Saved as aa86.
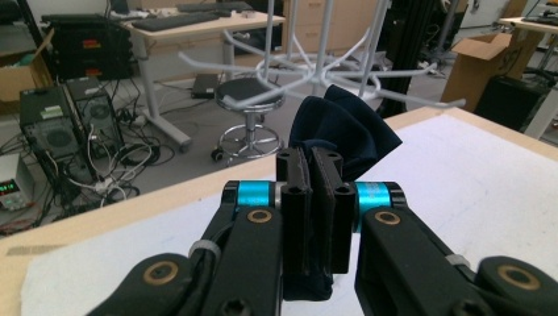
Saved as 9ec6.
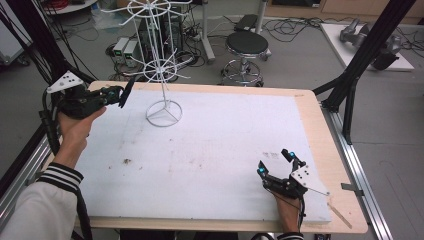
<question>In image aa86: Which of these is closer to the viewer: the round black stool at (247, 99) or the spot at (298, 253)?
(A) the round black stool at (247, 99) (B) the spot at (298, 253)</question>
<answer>B</answer>
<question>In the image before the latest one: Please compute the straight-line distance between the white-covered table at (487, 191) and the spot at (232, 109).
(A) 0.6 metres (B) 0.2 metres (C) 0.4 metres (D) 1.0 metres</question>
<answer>D</answer>
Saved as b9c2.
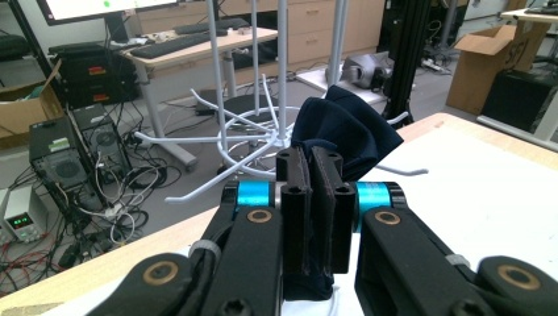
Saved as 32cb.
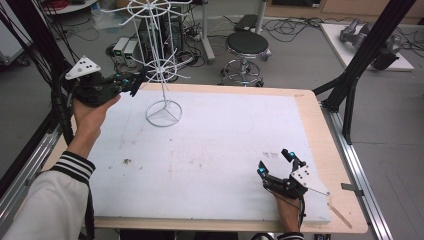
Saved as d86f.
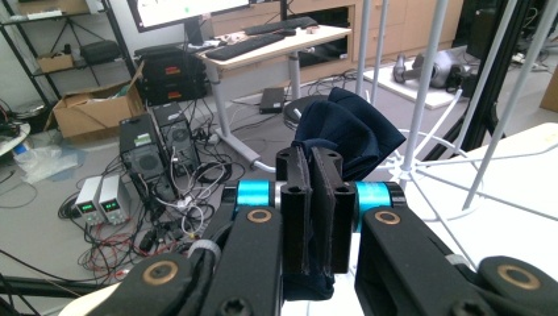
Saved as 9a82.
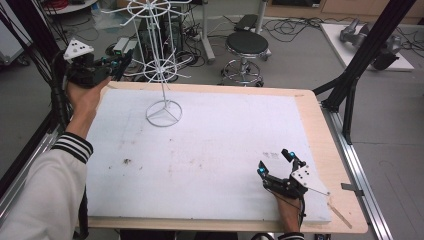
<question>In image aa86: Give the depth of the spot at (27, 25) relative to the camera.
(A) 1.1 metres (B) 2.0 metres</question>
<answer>B</answer>
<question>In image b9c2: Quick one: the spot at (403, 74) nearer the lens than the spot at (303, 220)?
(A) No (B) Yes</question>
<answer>A</answer>
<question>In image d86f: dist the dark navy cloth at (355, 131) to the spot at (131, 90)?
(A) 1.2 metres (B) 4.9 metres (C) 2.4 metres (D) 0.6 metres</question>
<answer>C</answer>
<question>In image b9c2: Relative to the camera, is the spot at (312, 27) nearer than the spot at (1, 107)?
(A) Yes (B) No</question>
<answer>B</answer>
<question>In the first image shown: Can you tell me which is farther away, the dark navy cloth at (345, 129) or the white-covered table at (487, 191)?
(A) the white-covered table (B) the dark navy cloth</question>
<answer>A</answer>
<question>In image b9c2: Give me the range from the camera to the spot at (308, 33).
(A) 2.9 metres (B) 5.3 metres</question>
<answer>A</answer>
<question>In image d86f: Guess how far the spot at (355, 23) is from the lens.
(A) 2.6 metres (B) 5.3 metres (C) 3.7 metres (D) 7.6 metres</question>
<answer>A</answer>
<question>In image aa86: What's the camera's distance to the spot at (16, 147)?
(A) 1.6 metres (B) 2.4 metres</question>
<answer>A</answer>
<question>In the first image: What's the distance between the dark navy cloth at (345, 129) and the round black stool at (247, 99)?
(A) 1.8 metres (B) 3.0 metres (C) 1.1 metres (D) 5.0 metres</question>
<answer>C</answer>
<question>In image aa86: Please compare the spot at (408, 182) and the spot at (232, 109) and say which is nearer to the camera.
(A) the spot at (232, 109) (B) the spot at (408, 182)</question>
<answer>B</answer>
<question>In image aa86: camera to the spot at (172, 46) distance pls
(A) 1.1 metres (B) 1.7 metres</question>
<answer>B</answer>
